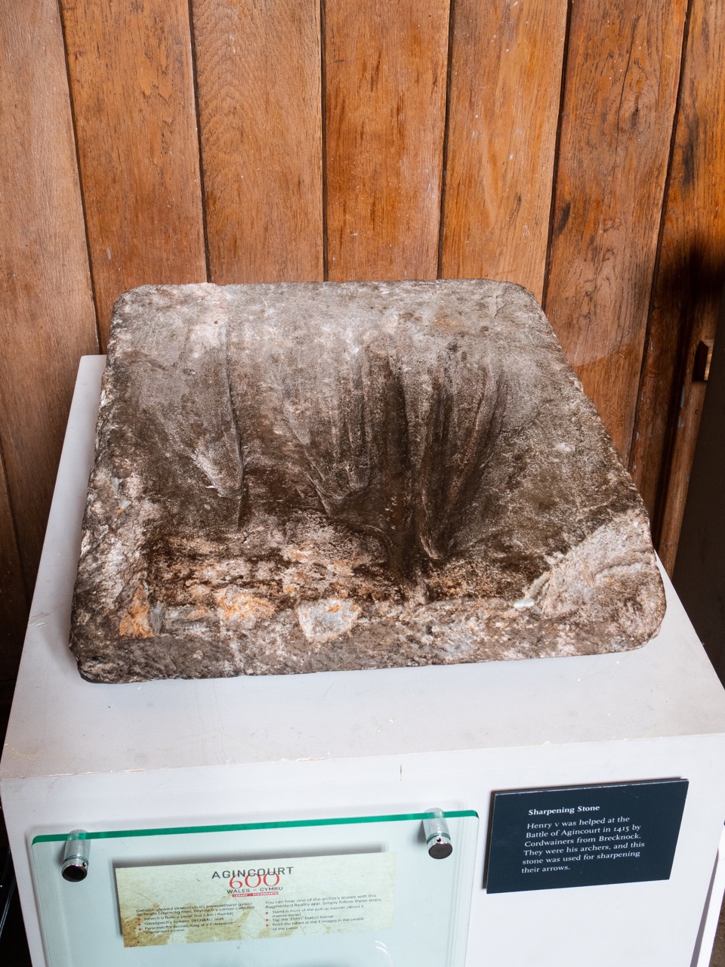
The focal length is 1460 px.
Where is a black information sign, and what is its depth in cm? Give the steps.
Position in the image: (584, 835)
Opposite edges: (489, 851), (680, 820)
Span in pixels = sqrt((680 - 489)^2 + (851 - 820)^2) = 193 px
Actual span: about 14.5 cm
Depth = focal length * actual span / span in pixels = 1460 * 14.5 / 193 = 109.7 cm
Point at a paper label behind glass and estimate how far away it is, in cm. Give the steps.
Position in the image: (255, 900)
Opposite edges: (120, 907), (394, 890)
Span in pixels = sqrt((394 - 120)^2 + (907 - 890)^2) = 275 px
Actual span: about 20.5 cm
Depth = focal length * actual span / span in pixels = 1460 * 20.5 / 275 = 108.8 cm
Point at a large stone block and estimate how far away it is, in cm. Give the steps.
Position in the image: (352, 489)
Opposite edges: (91, 479), (637, 498)
Span in pixels = sqrt((637 - 91)^2 + (498 - 479)^2) = 546 px
Actual span: about 43.0 cm
Depth = focal length * actual span / span in pixels = 1460 * 43.0 / 546 = 115.0 cm
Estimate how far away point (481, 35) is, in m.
1.511
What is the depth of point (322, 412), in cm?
126.7
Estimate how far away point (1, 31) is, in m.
1.458
